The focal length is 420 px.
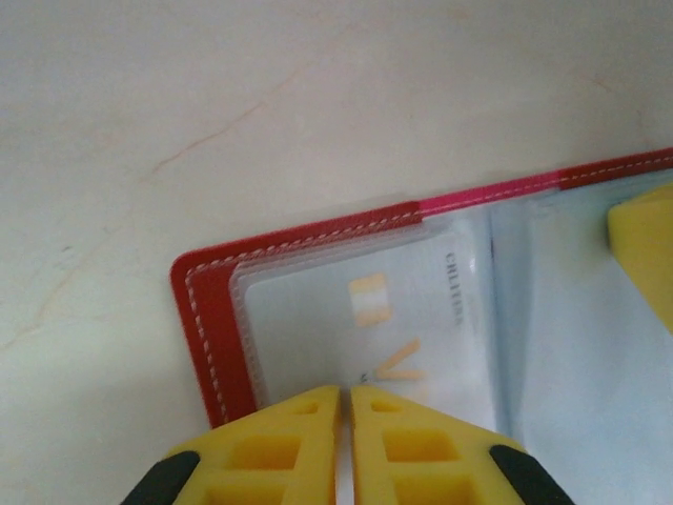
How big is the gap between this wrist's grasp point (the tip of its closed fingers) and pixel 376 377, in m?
0.012

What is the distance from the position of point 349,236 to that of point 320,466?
0.168 ft

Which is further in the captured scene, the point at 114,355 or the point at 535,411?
the point at 535,411

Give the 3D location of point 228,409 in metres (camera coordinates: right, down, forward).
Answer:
(-0.025, 0.036, 0.095)

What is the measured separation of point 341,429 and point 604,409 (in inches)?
3.43

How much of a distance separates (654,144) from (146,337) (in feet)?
0.475

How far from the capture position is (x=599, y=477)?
130 mm

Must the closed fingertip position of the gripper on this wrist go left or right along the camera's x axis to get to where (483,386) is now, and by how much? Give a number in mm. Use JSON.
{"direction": "right", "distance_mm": 38}

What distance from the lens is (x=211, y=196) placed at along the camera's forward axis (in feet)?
0.290

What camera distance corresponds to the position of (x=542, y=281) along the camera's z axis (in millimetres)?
109

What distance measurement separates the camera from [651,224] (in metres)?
0.092

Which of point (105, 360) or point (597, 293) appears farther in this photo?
point (597, 293)

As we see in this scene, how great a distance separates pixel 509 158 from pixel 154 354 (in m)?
0.098

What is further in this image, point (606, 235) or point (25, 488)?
point (606, 235)

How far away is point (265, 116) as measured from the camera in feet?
0.292

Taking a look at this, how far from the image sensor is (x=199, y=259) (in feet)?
0.291

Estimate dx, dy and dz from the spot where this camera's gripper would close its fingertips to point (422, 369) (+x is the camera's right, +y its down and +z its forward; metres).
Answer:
(0.020, -0.005, 0.011)

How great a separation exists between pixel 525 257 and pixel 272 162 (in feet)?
0.223

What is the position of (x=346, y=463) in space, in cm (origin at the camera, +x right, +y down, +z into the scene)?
(0.2, 5.2, 10.1)

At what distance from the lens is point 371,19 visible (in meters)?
0.092

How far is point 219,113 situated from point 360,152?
0.032 m

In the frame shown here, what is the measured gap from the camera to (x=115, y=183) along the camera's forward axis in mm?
83

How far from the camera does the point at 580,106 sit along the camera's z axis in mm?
110

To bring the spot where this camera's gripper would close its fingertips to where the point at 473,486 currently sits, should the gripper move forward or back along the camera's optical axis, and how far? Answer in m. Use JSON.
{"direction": "back", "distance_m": 0.038}

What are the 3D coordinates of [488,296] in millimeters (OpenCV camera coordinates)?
(39, 11, 105)
